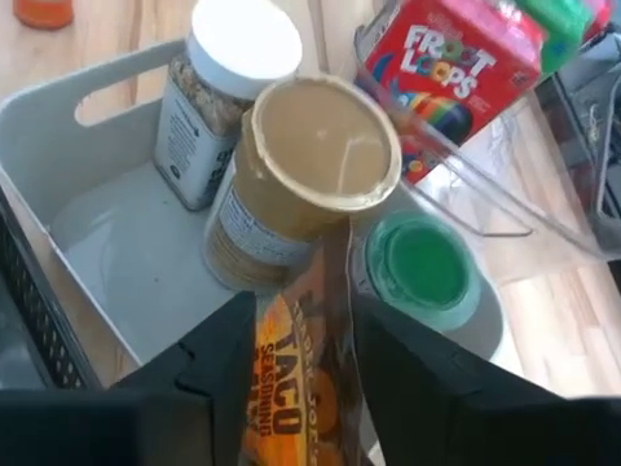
If this photo were printed on thin paper and viewed from the front, which side would the green-lidded jar at (414, 269) be on, left or right? Answer: right
In image coordinates where y increases downward, which object has the bigger y value: the white-lidded jar at (242, 53) or the green-lidded jar at (414, 269)? Answer: the green-lidded jar
Putting the brown-lidded can at (315, 172) and the green-lidded jar at (414, 269) in a lunchbox without changing their sideways order in the image, on which side does the green-lidded jar at (414, 269) end up: right or left? Answer: right
Viewed upside down, would the green-lidded jar at (414, 269) look lower in the photo than the white-lidded jar at (242, 53)? Answer: no
Would the red cereal carton at (452, 62) mostly fit inside a crop of the image's right half? Answer: yes
